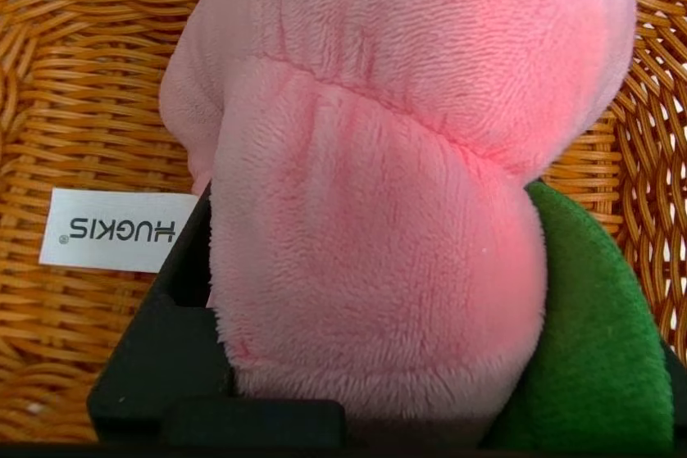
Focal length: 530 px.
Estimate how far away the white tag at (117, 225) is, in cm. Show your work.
Real size ≈ 2.8 cm
Opposite edges: (114, 270), (120, 192)
Size in the image = √((120 - 114)² + (270 - 192)²) = 78 px
Depth = focal length × real size / size in the image = 530 × 2.8 / 78 = 19.0 cm
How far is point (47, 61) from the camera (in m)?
0.204
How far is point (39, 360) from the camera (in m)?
0.180
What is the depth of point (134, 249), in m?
0.186
